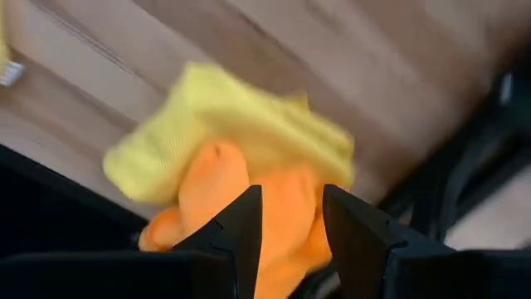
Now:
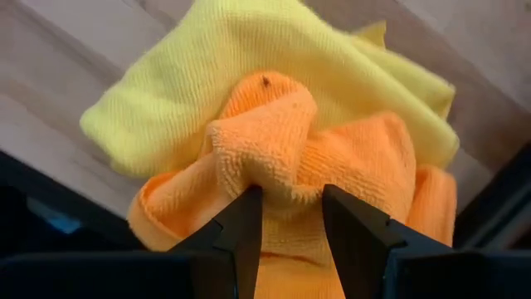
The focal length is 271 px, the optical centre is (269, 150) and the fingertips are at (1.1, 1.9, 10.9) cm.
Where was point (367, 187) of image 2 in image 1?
[282, 224]
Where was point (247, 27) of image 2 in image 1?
[207, 113]
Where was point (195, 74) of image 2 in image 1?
[173, 144]
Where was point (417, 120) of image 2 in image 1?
[325, 165]
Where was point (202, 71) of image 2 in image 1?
[178, 142]
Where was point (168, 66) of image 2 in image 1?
[157, 138]
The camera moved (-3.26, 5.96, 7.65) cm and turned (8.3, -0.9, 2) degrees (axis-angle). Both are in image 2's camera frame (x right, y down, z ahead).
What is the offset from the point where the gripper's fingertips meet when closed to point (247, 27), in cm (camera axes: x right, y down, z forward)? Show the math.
Match in image 1: (207, 113)
Lens distortion: small
Corrected for the turn = (207, 113) rotated by (-8.3, 0.9, -2) degrees = (211, 155)
Disparity in y = 155 - 27 = 128 px
Pixels from centre = 155 - 150 = 5 px
Depth = (focal length * move down - pixels from centre * move ahead) / disparity = (271 * 5.96 - 5 * 7.65) / 128 = (1615.16 - 38.25) / 128 = 1576.91 / 128 = 12.3 cm
Right of the camera = (x - centre x) * depth / focal length = (247 - 269) * 12.3 / 271 = -1.0 cm
Down from the camera = (y - centre y) * depth / focal length = (27 - 150) * 12.3 / 271 = -5.6 cm
From the fingertips = (right, down, depth) - fingertips = (-1.0, -5.6, 12.3) - (1.1, 1.9, 10.9) = (-2.1, -7.5, 1.4) cm
Between the fingers? no
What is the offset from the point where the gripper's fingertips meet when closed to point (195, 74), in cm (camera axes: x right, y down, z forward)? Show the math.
Match in image 1: (173, 144)
Lens distortion: small
Corrected for the turn = (173, 144) rotated by (-8.3, 0.9, -2) degrees = (178, 187)
Disparity in y = 187 - 74 = 113 px
Pixels from centre = 187 - 150 = 37 px
Depth = (focal length * move down - pixels from centre * move ahead) / disparity = (271 * 5.96 - 37 * 7.65) / 113 = (1615.16 - 283.05) / 113 = 1332.11 / 113 = 11.8 cm
Right of the camera = (x - centre x) * depth / focal length = (195 - 269) * 11.8 / 271 = -3.2 cm
Down from the camera = (y - centre y) * depth / focal length = (74 - 150) * 11.8 / 271 = -3.3 cm
From the fingertips = (right, down, depth) - fingertips = (-3.2, -3.3, 11.8) - (1.1, 1.9, 10.9) = (-4.3, -5.2, 0.9) cm
Between the fingers? no
